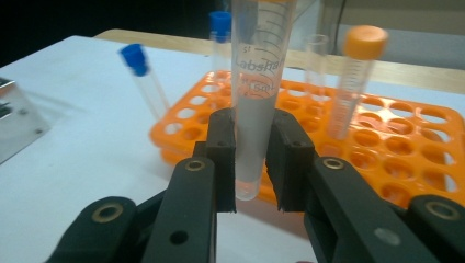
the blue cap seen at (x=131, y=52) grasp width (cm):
1.3
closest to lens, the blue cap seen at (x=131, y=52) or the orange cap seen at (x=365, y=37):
orange cap
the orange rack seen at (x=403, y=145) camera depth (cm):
17.9
